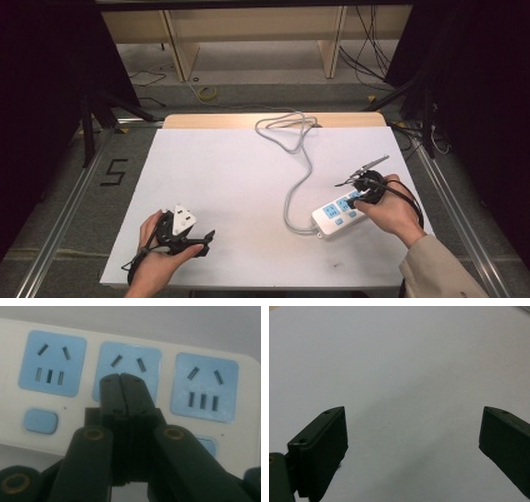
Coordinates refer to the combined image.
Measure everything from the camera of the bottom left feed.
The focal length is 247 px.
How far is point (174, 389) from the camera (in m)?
0.131
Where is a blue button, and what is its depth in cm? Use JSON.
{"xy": [38, 422], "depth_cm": 13.1}
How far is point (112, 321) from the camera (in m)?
0.170
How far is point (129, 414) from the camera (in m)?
0.079
